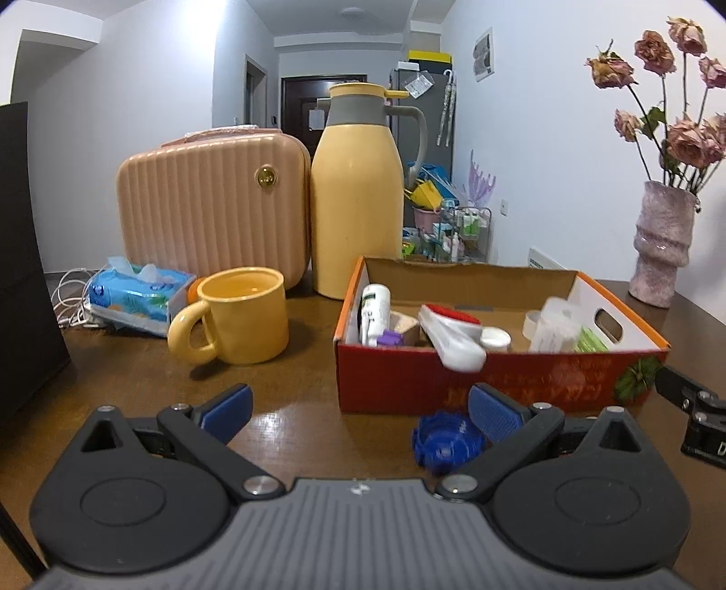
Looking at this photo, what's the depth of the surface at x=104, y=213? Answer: The surface at x=104, y=213 sits about 241.2 centimeters away.
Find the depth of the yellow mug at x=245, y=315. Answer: Estimated at 31.7 centimeters.
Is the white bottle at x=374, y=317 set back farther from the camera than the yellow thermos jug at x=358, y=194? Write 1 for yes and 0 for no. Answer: 0
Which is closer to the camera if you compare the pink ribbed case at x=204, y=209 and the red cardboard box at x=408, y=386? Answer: Should be the red cardboard box.
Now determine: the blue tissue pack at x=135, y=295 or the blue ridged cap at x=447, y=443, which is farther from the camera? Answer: That would be the blue tissue pack.
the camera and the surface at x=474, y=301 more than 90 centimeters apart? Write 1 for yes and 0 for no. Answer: 0
